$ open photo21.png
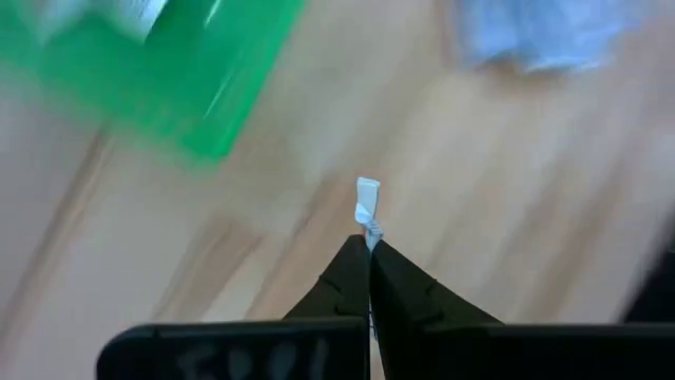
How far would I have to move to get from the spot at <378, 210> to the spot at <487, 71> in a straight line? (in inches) About 4.1 in apart.
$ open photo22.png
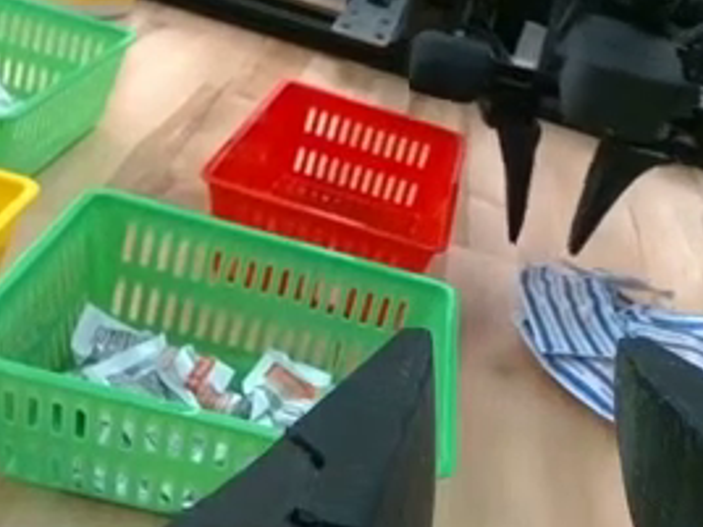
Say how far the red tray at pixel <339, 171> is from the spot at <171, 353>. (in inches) Just about 7.7 in.
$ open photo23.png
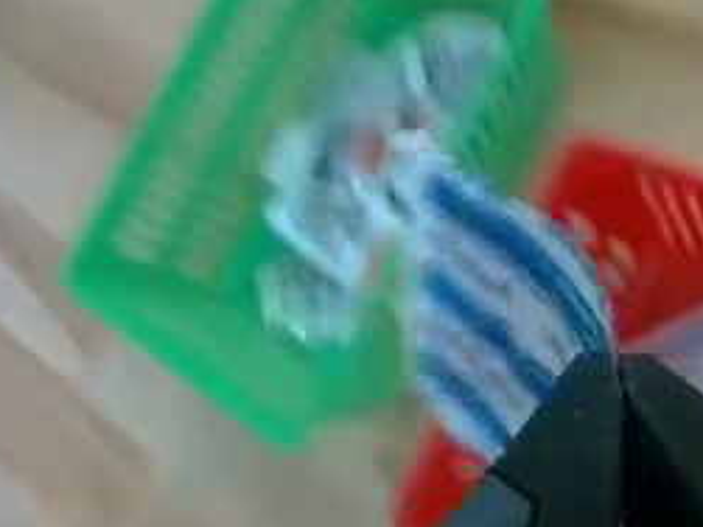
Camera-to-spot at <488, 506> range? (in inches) It's roughly 2.7 in from the lens.
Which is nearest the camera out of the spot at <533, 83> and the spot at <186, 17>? The spot at <533, 83> is closer to the camera.
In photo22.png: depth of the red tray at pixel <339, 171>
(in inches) Maybe 20.4 in.
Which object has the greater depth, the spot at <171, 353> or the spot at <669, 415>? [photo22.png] the spot at <171, 353>
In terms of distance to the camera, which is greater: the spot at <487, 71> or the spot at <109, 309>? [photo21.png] The spot at <487, 71> lies farther out.
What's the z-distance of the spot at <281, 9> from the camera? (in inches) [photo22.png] The camera is 30.5 in from the spot at <281, 9>.
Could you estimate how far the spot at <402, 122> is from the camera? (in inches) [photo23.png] Somewhere near 12.3 in.
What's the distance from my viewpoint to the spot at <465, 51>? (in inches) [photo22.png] Its depth is about 16.7 in.
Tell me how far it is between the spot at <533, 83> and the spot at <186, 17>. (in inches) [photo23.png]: They're about 7.4 in apart.
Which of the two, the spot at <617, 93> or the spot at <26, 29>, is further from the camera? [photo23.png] It's the spot at <26, 29>.
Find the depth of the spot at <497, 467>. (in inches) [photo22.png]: Roughly 14.5 in from the viewpoint.
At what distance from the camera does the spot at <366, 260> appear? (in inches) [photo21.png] 3.5 in.
